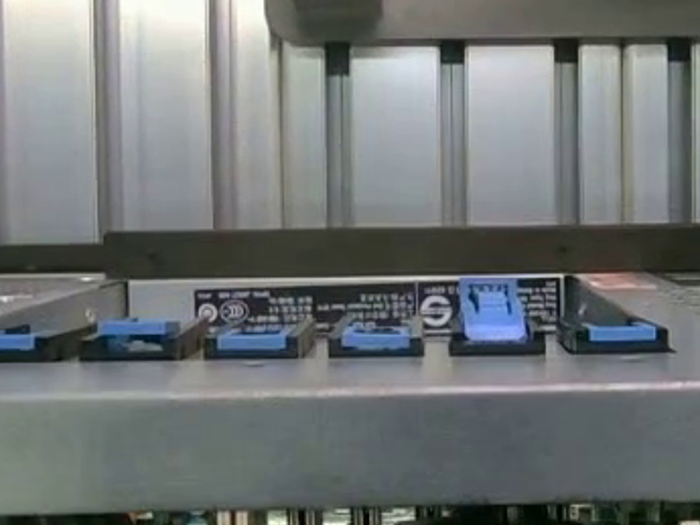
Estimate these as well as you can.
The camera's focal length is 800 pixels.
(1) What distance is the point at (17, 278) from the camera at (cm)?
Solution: The camera is 28.1 centimetres from the point at (17, 278).
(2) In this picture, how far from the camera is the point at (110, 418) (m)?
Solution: I'd estimate 0.115 metres.
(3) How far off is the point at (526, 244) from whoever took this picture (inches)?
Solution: Maybe 10.2 inches.
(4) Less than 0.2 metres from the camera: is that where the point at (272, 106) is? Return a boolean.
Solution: False
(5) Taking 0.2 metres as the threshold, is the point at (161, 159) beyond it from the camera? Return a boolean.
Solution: True
